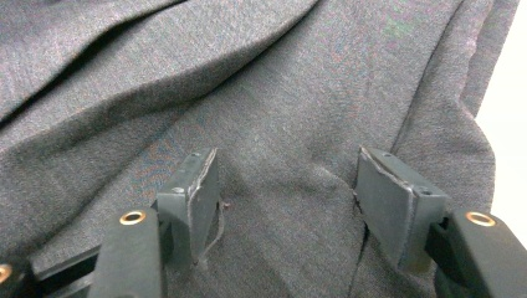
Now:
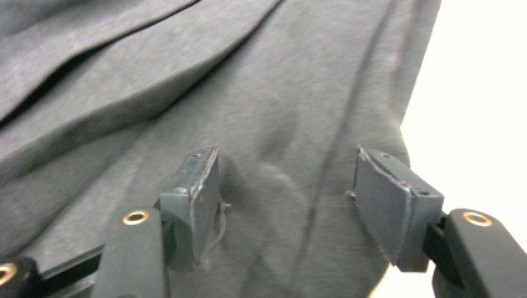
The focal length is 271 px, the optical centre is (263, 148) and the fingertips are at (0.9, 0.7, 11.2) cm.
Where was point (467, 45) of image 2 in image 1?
out of view
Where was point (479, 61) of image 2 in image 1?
out of view
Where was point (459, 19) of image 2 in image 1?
out of view
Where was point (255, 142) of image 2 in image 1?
[307, 135]
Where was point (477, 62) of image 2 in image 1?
out of view
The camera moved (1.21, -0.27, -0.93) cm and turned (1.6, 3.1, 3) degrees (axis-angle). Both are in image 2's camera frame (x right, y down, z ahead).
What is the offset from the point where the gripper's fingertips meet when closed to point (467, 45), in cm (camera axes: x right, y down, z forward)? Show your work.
In image 1: out of view, so can't triangulate
Depth ≈ 16.2 cm
Right of the camera ≈ 12.4 cm
Down from the camera ≈ -6.3 cm
From the fingertips = (right, down, depth) − fingertips = (12.4, -6.3, 16.2) − (0.9, 0.7, 11.2) = (11.5, -7.0, 5.0) cm
If I closed now, would that point be between the fingertips? no
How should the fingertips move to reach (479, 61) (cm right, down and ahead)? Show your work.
In image 1: out of view, so can't triangulate
Depth ≈ 15.7 cm
Right of the camera ≈ 12.7 cm
Down from the camera ≈ -5.1 cm
From the fingertips = (right, down, depth) − fingertips = (12.7, -5.1, 15.7) − (0.9, 0.7, 11.2) = (11.8, -5.8, 4.5) cm
If I closed now, would that point be between the fingertips? no
